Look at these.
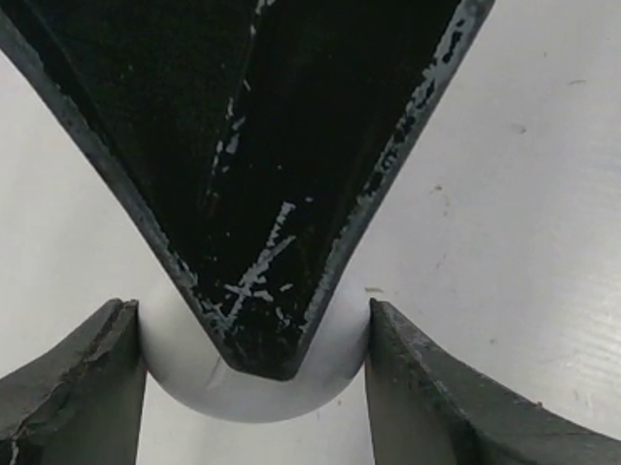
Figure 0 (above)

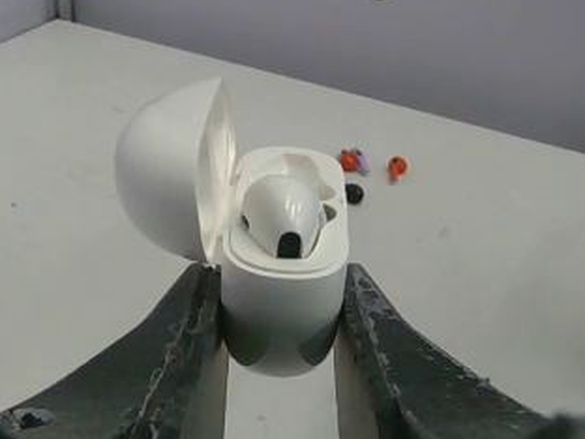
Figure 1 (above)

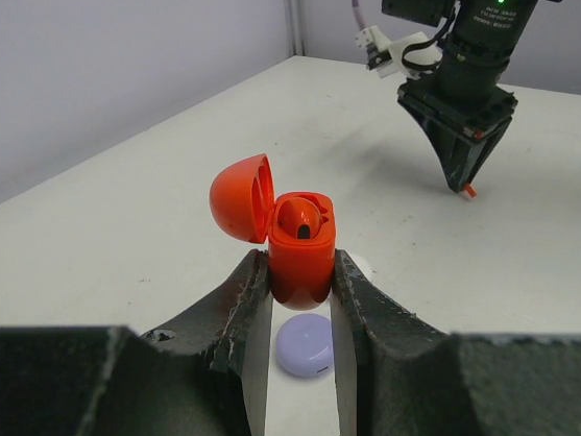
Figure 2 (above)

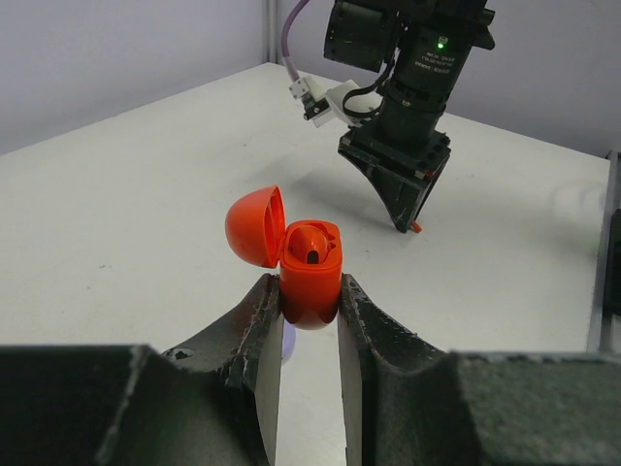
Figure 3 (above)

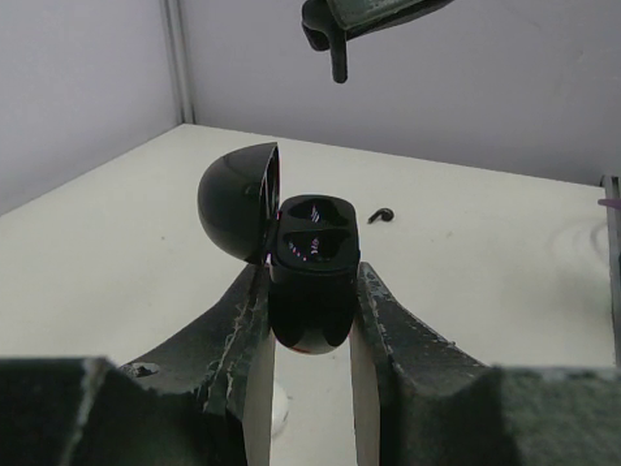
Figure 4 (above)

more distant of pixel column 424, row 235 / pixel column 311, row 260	pixel column 424, row 235
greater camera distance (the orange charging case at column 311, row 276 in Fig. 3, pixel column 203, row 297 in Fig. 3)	pixel column 203, row 297 in Fig. 3
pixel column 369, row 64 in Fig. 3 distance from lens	326 mm
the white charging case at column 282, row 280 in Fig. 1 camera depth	110 mm
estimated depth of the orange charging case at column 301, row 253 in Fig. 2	118 mm
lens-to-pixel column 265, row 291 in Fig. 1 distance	112 mm
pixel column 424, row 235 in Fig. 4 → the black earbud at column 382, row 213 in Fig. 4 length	62 mm
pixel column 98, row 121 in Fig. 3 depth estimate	632 mm
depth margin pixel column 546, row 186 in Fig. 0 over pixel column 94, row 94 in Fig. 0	194 mm
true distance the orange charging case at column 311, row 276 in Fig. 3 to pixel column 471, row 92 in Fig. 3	722 mm
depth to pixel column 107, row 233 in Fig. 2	468 mm
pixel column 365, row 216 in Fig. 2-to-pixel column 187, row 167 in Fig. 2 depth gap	127 mm
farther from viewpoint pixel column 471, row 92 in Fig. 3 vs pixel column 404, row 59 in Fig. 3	pixel column 471, row 92 in Fig. 3
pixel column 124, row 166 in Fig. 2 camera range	587 mm
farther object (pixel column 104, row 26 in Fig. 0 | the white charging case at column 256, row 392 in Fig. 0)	the white charging case at column 256, row 392 in Fig. 0
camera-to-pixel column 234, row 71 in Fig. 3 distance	838 mm
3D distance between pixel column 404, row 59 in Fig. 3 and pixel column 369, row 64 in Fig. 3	30 mm
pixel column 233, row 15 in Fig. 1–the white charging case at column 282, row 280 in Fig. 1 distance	769 mm
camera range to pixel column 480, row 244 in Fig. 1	567 mm
